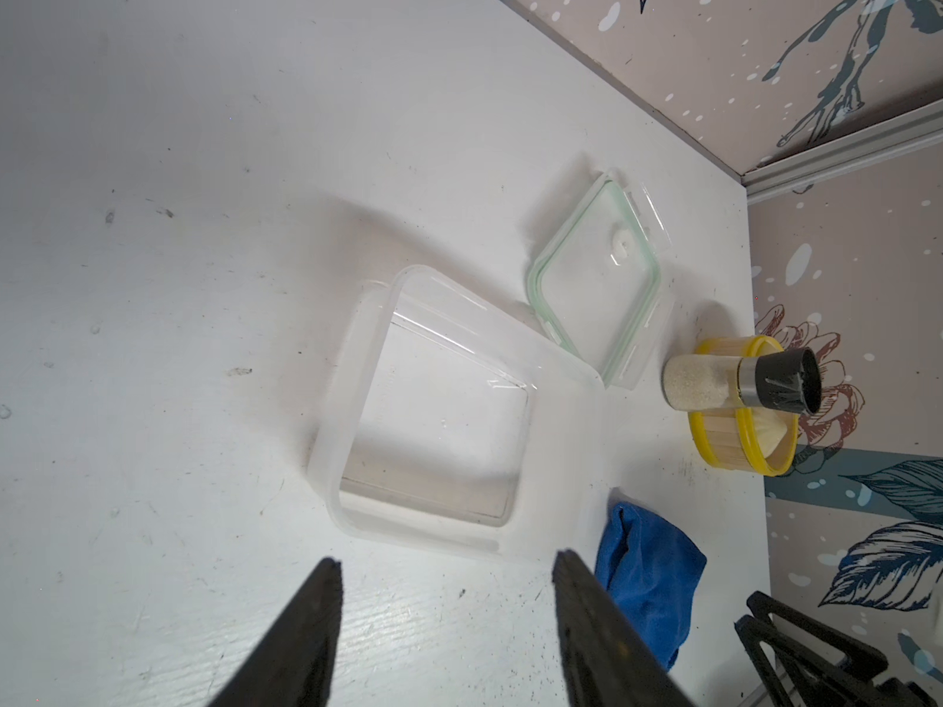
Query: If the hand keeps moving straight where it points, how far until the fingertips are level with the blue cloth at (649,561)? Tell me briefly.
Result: Still 200 millimeters.
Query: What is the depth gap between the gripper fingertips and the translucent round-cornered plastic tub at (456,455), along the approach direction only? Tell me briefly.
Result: Roughly 173 millimeters ahead of the tips.
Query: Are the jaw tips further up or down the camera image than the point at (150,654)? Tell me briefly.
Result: The jaw tips are further up in the camera image.
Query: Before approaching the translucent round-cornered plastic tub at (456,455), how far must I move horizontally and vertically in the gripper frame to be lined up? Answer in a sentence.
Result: It's 11 millimeters to the right and 117 millimeters down.
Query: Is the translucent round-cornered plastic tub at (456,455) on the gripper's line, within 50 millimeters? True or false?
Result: False
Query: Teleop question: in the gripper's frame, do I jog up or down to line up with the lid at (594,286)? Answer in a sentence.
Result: In the gripper frame, the vertical direction toward the lid at (594,286) is down.
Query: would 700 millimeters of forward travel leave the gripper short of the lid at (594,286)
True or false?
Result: False
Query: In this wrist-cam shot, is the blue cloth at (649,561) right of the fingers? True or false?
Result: True
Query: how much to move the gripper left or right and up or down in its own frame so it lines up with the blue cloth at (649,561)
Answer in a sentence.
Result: The sideways and vertical offset from the gripper's axis to the blue cloth at (649,561) is 207 millimeters to the right and 269 millimeters down.
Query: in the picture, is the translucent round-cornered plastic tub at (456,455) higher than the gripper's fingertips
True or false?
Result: True.
